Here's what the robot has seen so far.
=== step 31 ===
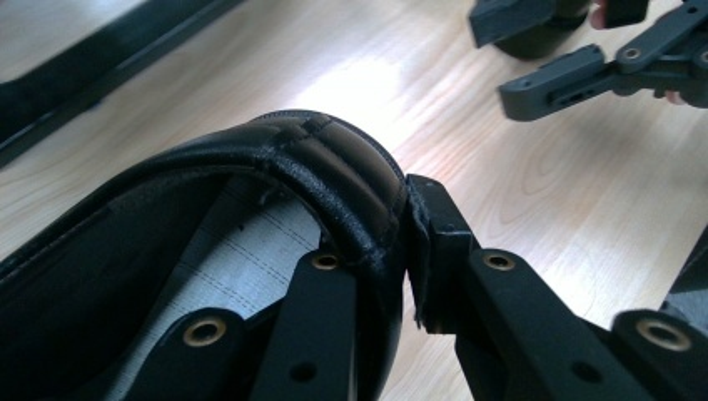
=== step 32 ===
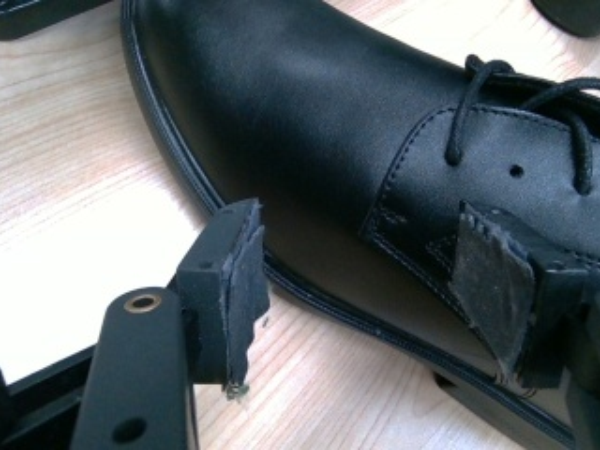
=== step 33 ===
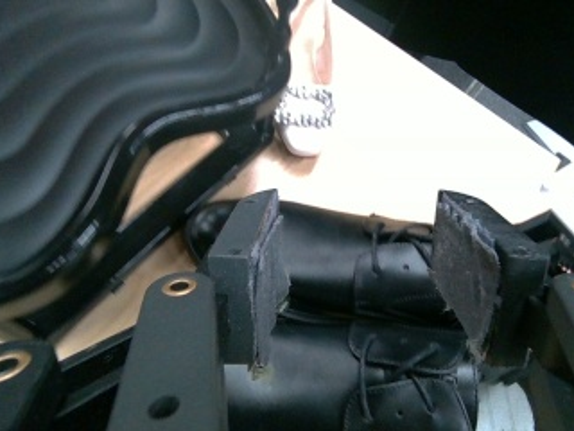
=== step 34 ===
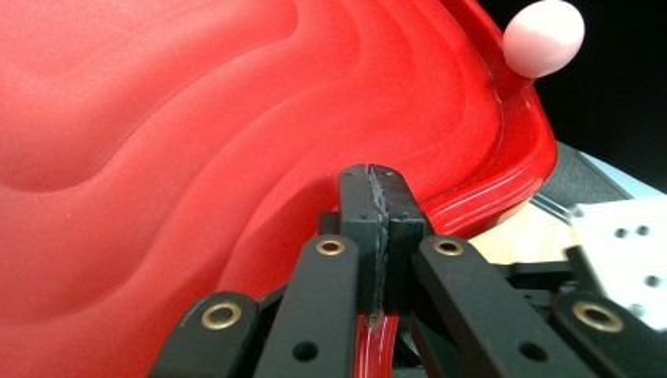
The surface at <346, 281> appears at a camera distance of 62 mm.
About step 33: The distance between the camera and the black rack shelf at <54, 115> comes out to 225 mm.
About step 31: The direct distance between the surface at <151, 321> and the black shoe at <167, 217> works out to 60 mm.
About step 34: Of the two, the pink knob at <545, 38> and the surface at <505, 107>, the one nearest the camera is the pink knob at <545, 38>.
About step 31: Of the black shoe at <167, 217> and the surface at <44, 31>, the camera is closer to the black shoe at <167, 217>.
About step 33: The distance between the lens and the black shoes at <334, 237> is 293 mm.
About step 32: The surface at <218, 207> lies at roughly 152 mm from the camera.
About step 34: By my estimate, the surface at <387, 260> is 81 mm from the camera.
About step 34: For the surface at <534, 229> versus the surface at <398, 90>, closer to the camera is the surface at <398, 90>.
